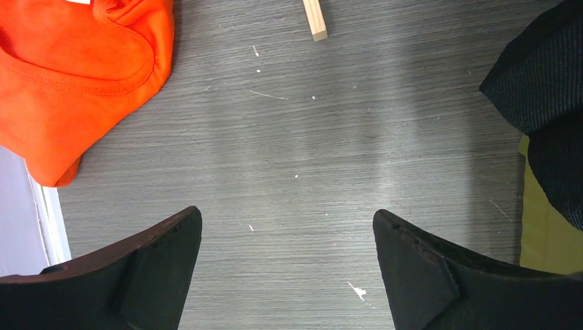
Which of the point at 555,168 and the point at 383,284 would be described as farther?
the point at 383,284

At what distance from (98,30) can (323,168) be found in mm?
233

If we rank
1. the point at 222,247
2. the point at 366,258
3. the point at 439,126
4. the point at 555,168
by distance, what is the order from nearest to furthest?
the point at 555,168 → the point at 439,126 → the point at 366,258 → the point at 222,247

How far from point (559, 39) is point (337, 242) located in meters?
0.22

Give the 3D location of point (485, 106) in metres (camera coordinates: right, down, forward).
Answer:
(0.160, -0.050, 0.243)

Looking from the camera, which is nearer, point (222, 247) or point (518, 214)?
point (518, 214)

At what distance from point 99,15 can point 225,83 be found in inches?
4.29

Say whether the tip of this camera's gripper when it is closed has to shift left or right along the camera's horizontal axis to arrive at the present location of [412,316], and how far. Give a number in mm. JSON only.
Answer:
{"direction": "right", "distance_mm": 44}

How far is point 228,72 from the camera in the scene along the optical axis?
27.5 centimetres

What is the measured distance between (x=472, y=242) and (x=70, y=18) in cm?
39.8

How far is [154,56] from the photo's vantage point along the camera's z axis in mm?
268

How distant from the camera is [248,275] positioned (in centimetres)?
30.5

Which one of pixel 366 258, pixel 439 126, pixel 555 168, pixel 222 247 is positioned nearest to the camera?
pixel 555 168

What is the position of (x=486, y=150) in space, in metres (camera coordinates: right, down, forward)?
(0.164, -0.014, 0.248)

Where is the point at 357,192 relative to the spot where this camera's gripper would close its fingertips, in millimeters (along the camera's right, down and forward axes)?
(63, 6, 123)

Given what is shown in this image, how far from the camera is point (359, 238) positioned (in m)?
0.28

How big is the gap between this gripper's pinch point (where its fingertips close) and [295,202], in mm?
135

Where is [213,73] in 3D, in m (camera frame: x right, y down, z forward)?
(-0.073, -0.087, 0.278)

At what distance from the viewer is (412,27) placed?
243 mm

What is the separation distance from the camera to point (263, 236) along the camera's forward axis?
11.61 inches

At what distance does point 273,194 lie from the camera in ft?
0.94

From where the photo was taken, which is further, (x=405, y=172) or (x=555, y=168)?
(x=405, y=172)

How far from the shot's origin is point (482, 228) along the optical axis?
0.26m

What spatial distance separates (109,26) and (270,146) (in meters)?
0.16

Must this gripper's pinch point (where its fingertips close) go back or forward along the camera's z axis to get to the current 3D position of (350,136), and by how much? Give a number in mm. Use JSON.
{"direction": "forward", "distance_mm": 116}

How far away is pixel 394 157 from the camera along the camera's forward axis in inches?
10.31

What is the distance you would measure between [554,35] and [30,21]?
352mm
